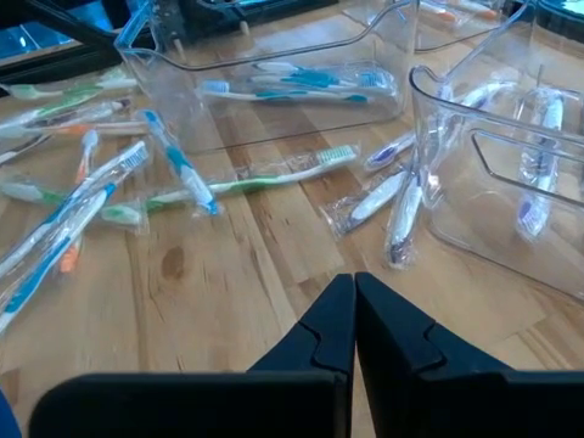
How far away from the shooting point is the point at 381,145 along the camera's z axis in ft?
1.104

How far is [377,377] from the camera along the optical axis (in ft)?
0.253

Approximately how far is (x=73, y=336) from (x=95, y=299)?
0.027 m

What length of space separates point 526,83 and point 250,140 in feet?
0.904

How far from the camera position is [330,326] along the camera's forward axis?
7.1cm

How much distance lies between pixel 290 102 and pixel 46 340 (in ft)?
0.972

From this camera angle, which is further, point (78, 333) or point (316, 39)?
point (316, 39)

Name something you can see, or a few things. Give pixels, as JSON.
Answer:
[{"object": "clear bin", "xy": [556, 208]}]

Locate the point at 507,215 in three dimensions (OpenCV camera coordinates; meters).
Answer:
(0.144, -0.002, 0.251)

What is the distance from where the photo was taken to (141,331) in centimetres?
24.5

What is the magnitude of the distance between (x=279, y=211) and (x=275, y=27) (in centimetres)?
41.8

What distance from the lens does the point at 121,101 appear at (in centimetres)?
47.8

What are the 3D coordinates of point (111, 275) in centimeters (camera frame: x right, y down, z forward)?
(-12.6, 4.0, 28.5)

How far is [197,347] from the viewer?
0.229m

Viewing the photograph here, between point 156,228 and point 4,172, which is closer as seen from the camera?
point 156,228

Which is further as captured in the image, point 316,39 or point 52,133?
point 316,39

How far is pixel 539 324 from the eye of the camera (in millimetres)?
196

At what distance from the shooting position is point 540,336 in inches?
7.53
